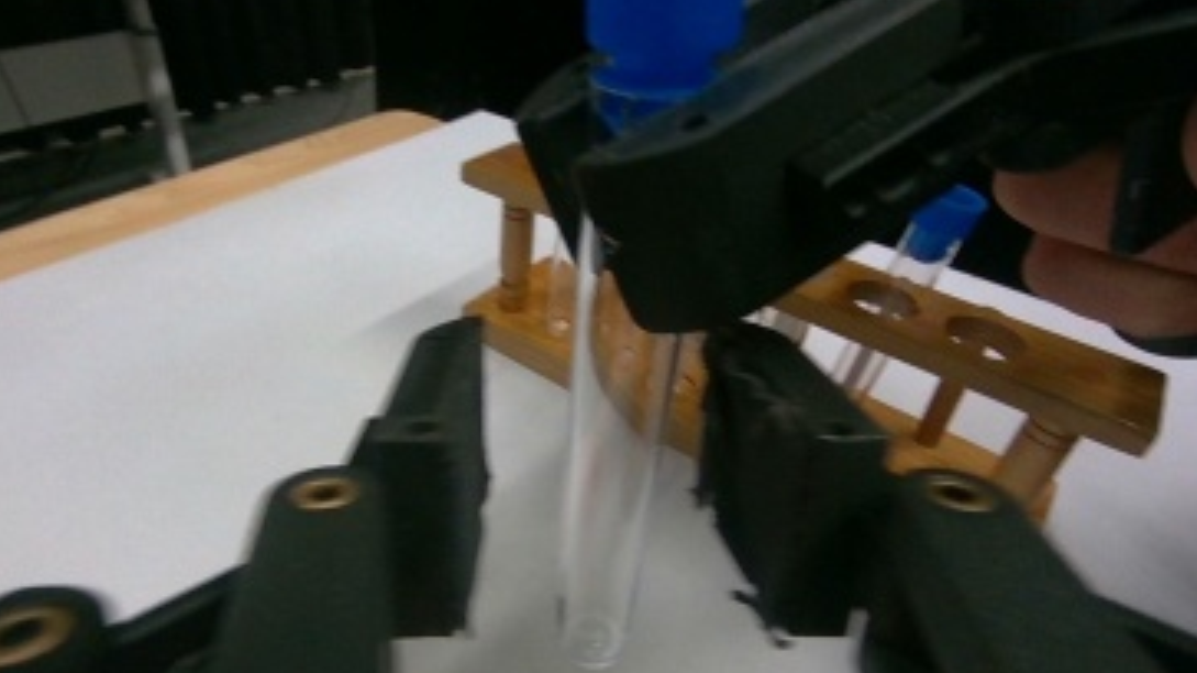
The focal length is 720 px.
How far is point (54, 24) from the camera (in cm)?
169.8
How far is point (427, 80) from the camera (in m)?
1.400
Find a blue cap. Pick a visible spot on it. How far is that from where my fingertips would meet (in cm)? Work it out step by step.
Where the fingertips would meet: at (592, 401), depth ≈ 11.4 cm
Blue cap: at (934, 229), depth ≈ 20.4 cm
Forward = object depth − fingertip depth = 20.4 − 11.4 = 9.0 cm
Right of the fingertips ≈ 10.6 cm
Down from the fingertips ≈ -4.3 cm
Total distance = √(forward² + right² + down²) = √(9.0² + 10.6² + (-4.3)²) = 14.6 cm
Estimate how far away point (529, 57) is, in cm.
118.5
